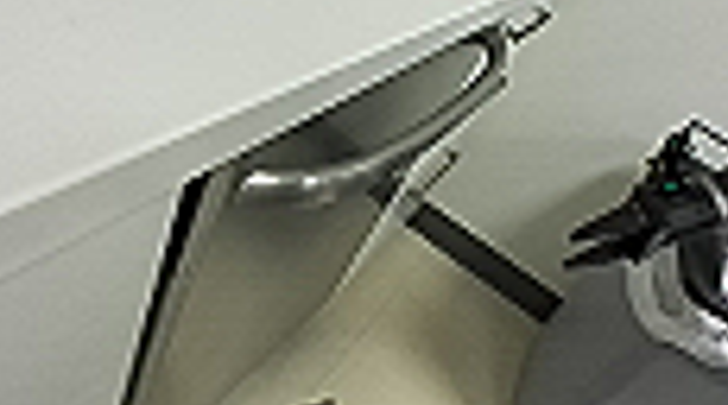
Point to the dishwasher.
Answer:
[281,300]

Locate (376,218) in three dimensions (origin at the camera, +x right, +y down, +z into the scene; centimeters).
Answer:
(2.6, 2.9, 108.6)

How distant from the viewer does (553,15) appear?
127.3cm

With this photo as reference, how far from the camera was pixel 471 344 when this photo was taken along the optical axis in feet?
4.847

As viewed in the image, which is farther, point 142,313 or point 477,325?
point 477,325

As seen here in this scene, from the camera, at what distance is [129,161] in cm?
26.5

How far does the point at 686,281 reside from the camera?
82.6 centimetres

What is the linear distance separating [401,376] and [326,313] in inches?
9.00

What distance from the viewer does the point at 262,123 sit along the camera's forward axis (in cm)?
34.5

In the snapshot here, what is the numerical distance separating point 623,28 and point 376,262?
2.765 feet

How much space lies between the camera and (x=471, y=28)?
2.056 feet

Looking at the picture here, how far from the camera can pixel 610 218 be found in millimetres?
612

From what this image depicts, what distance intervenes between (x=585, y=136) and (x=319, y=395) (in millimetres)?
858

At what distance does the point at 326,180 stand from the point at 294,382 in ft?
2.910

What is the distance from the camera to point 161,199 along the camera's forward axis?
0.364 metres

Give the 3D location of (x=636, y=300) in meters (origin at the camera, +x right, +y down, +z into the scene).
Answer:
(0.469, 0.170, 0.957)

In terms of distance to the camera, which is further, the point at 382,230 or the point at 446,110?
the point at 382,230

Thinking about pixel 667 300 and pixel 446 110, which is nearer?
pixel 446 110
